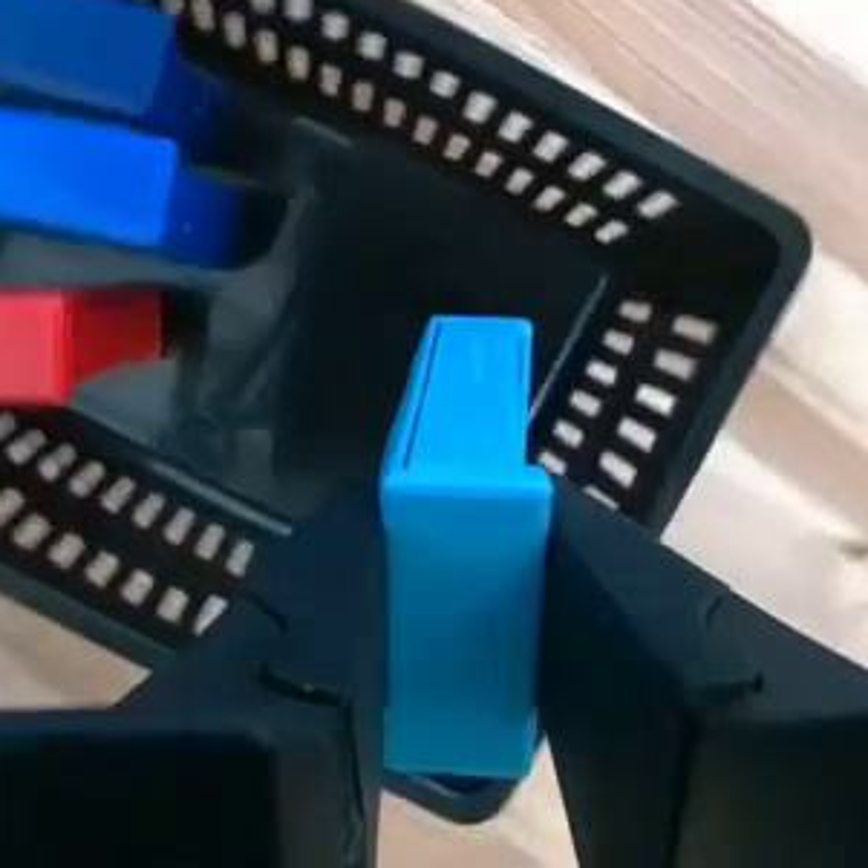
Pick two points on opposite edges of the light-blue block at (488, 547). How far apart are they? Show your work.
Physical size ≈ 1.5 cm
Edges: (387, 547), (546, 547)
Size in the image = 546 - 387 = 159 px
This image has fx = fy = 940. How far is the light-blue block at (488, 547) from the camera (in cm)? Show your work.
Depth = focal length · physical size / size in the image = 940 · 1.5 / 159 = 8.9 cm
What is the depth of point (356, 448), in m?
0.197
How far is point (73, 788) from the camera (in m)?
0.036
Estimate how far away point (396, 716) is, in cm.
9.0
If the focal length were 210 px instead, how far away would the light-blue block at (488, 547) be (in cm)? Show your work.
Depth = focal length · physical size / size in the image = 210 · 1.5 / 159 = 2.0 cm
